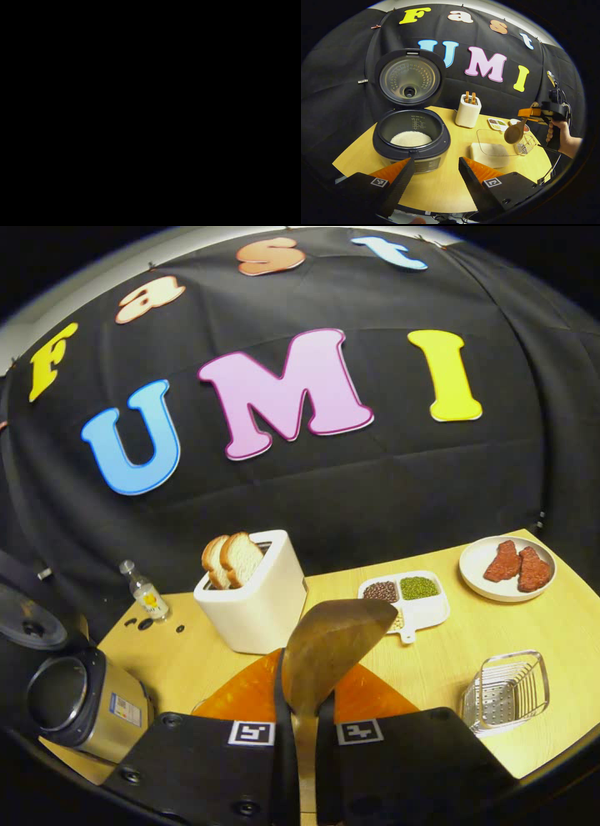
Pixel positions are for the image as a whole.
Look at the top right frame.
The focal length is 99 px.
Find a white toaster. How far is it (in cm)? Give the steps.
Location: (468, 110)
Edges: (458, 108), (479, 113)
Apparent size = √((479 - 458)² + (113 - 108)²) = 22 px
Actual size ≈ 12.2 cm
Depth = focal length · actual size / apparent size = 99 · 12.2 / 22 = 54.9 cm
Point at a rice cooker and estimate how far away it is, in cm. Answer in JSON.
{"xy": [412, 139], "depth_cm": 37.1}
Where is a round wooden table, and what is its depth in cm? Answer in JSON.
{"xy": [440, 187], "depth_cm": 23.8}
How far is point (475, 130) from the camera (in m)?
0.570
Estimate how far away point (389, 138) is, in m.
0.328
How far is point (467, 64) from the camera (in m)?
0.667
